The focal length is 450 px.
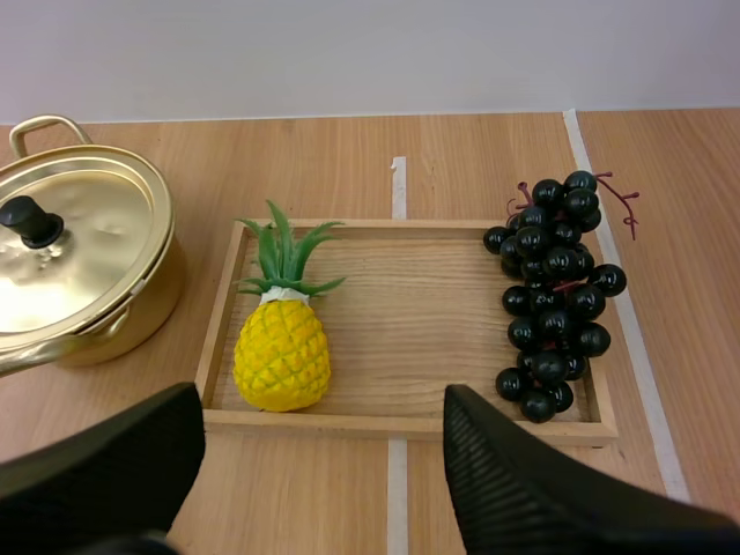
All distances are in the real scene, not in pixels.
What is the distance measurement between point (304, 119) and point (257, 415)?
29.9cm

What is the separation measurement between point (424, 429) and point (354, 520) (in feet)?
0.22

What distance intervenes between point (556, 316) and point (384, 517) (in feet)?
0.51

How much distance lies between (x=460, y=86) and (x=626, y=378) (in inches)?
11.25

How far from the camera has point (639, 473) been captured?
26.8 cm

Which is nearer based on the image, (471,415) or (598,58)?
(471,415)

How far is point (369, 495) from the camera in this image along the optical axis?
27.0 cm

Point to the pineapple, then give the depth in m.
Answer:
[282,354], 0.250 m

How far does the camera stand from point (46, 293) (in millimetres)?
274

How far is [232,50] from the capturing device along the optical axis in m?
0.39

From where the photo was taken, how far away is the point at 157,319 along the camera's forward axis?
12.87 inches

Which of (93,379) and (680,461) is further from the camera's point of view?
(93,379)

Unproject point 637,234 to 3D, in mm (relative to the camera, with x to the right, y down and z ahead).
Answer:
(211, -38, 355)

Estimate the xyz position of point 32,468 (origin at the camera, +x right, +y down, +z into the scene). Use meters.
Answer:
(-0.052, 0.029, 0.068)

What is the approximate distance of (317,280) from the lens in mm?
341

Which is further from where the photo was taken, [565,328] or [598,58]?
[598,58]

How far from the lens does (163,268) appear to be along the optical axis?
311mm

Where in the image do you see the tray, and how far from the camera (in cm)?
[415,311], 32.3 cm

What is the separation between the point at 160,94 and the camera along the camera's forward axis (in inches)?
16.97
